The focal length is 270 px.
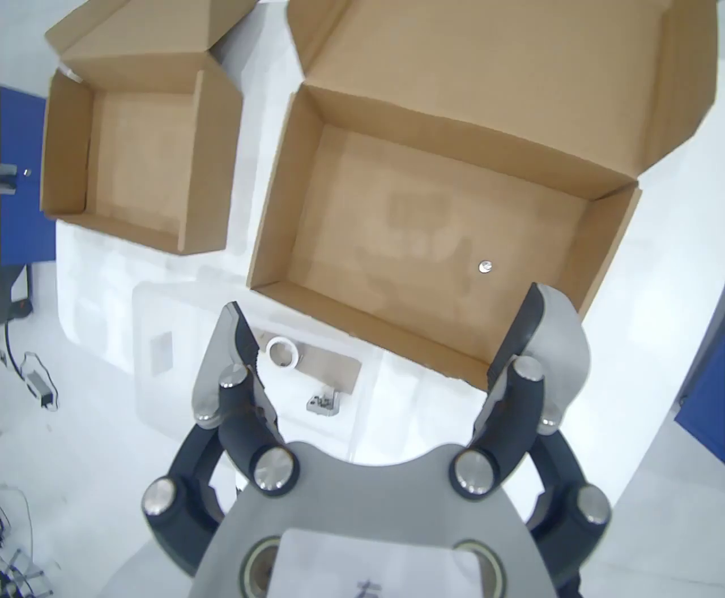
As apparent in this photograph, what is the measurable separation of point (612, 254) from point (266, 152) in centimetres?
38.1

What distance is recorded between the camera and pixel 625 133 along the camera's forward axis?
0.20 metres

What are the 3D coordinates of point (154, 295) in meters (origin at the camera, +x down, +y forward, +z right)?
(0.011, 0.313, -0.267)

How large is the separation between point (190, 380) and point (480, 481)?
47.5 centimetres

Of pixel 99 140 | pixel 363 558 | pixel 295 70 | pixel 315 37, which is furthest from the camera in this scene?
pixel 99 140

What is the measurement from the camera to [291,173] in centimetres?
28.9

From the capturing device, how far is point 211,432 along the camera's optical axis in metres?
0.08

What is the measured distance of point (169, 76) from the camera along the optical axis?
31.8 cm

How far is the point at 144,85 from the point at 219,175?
0.20m

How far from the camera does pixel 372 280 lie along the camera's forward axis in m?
0.33

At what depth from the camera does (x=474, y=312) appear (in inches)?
12.03

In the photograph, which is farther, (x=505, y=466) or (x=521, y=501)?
(x=521, y=501)

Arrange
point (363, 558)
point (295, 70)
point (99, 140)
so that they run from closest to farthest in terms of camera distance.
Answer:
point (363, 558) < point (295, 70) < point (99, 140)

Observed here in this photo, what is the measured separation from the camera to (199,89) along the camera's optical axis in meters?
0.27

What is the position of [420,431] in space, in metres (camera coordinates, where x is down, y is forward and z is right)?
(0.187, 0.348, 0.061)

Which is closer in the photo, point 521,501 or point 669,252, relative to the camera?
point 669,252

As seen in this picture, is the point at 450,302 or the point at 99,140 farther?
the point at 99,140

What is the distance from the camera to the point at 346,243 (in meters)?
0.33

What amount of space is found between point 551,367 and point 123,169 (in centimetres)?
59.0

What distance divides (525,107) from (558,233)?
0.13 metres

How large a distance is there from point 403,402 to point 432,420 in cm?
4.1

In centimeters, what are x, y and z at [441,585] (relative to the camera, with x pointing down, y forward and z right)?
(5.0, 4.2, 1.1)

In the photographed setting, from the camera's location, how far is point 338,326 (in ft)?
0.93
